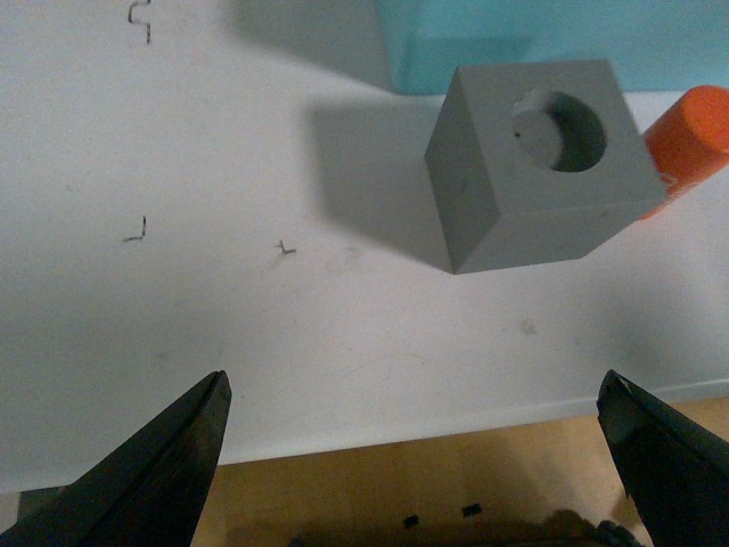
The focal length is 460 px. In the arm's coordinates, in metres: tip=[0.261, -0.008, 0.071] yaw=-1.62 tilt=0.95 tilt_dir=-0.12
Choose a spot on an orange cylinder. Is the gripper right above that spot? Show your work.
Orange cylinder: pixel (687, 141)
Spot straight below the gripper: (347, 438)
Gap right in the image ≈ 0.169 m
Gap up in the image ≈ 0.143 m
Image right, in the arm's axes = (cos(yaw), sin(yaw)) = (cos(-1.62), sin(-1.62)) = (-0.049, -0.999)
Image up, in the arm's axes = (-sin(yaw), cos(yaw)) = (0.999, -0.049)
Move = gap right × image right + gap up × image up = 0.169 × (-0.049, -0.999) + 0.143 × (0.999, -0.049) = (0.135, -0.176) m
New position = tip + move = (0.261, -0.008) + (0.135, -0.176) = (0.396, -0.184) m
Distance to move = √(0.135² + (-0.176)²) = 0.222 m
Lined up (within 0.02 m)? 0.222 ≥ 0.02, so no
